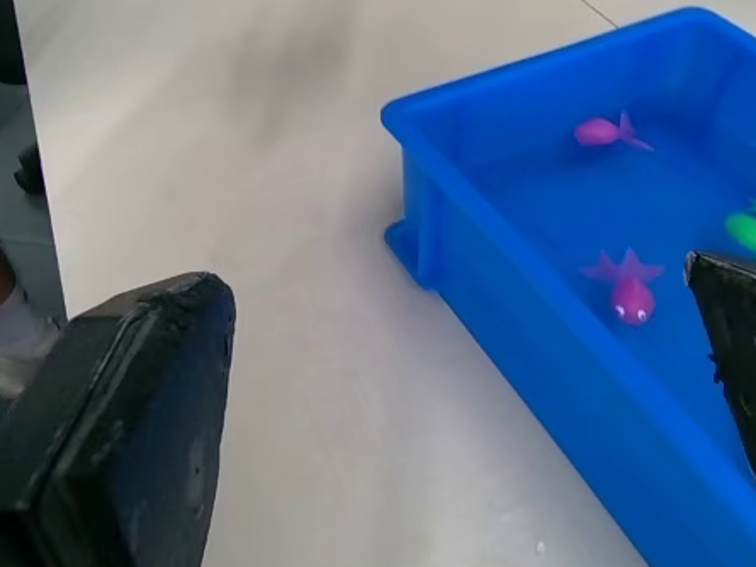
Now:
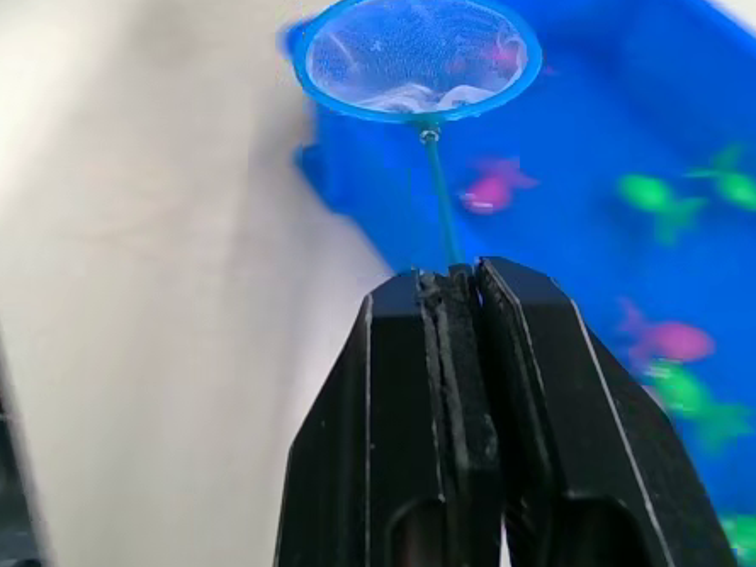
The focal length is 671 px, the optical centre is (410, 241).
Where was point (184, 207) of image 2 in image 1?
[272, 284]
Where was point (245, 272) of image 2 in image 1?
[333, 351]
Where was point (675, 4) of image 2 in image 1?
out of view
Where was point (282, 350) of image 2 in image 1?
[373, 435]
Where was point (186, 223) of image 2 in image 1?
[273, 300]
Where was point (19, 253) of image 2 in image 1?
hidden
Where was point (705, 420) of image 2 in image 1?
out of view
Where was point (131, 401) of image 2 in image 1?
hidden
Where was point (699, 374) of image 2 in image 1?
out of view
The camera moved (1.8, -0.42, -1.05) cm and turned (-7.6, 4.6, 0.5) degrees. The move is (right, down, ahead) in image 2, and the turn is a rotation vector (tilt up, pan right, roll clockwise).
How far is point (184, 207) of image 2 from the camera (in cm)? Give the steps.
Match in image 1: (272, 284)
Lens distortion: small
Without the rotation = (272, 284) rotated by (7.6, -4.6, -0.5) degrees = (215, 196)
Disparity in x = 215 - 184 = 31 px
Pixels from centre = 215 - 410 = -195 px
Depth = (focal length * move right - pixels from centre * move ahead) / disparity = (671 * 1.8 - (-195) * (-1.05)) / 31 = (1207.8 - 204.75) / 31 = 1003.05 / 31 = 32.4 cm
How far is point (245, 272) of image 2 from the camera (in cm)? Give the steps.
Match in image 1: (333, 351)
Lens distortion: small
Without the rotation = (333, 351) rotated by (7.6, -4.6, -0.5) degrees = (280, 263)
Disparity in x = 280 - 245 = 35 px
Pixels from centre = 280 - 410 = -130 px
Depth = (focal length * move right - pixels from centre * move ahead) / disparity = (671 * 1.8 - (-130) * (-1.05)) / 35 = (1207.8 - 136.5) / 35 = 1071.3 / 35 = 30.6 cm
